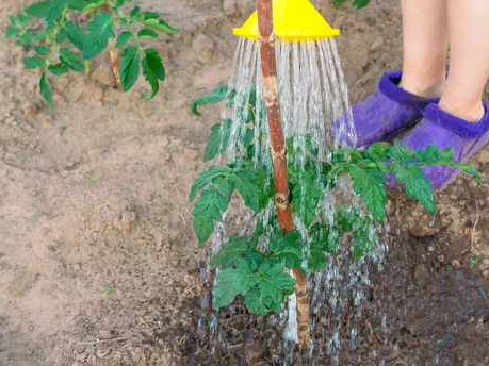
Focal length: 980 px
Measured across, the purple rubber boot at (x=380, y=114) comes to 0.10 m.
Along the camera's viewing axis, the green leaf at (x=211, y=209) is 1.42 m out.
